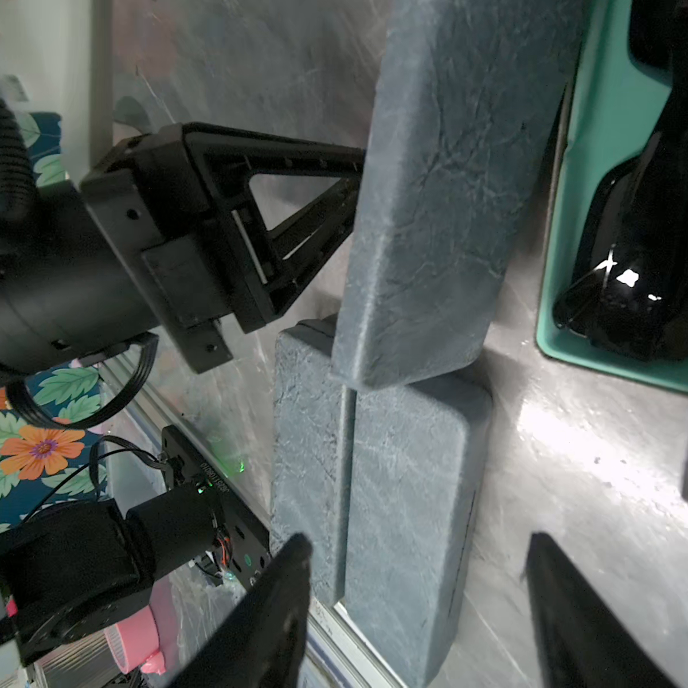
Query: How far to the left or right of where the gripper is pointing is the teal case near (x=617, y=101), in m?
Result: Right 0.074 m.
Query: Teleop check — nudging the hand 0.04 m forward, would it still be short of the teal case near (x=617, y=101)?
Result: Yes.
